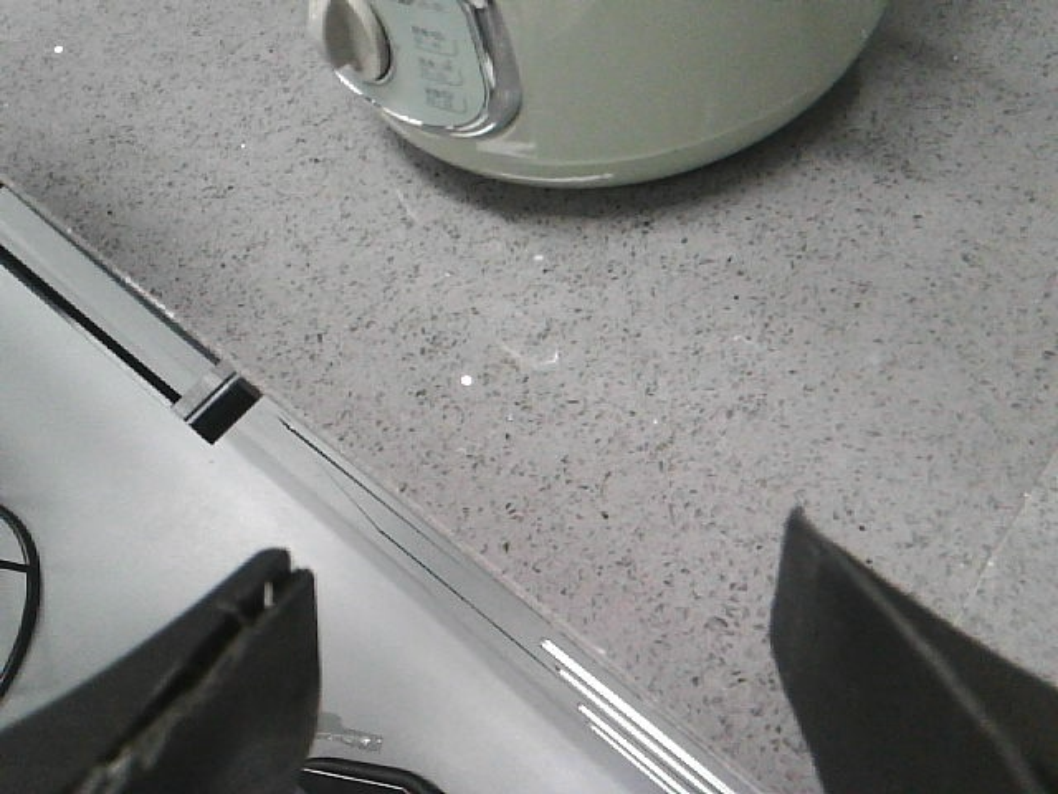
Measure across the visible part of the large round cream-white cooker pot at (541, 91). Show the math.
Physical size ≈ 18.2 cm
Opposite edges: (357, 93), (822, 93)
Size in the image = 822 − 357 = 465 px
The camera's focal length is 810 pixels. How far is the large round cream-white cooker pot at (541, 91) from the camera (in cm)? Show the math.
Depth = focal length × physical size / size in the image = 810 × 18.2 / 465 = 31.7 cm
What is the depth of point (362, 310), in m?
0.336
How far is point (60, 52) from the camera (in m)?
0.459
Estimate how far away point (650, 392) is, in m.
0.297
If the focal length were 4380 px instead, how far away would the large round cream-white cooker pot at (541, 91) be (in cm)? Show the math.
Depth = focal length × physical size / size in the image = 4380 × 18.2 / 465 = 171.4 cm
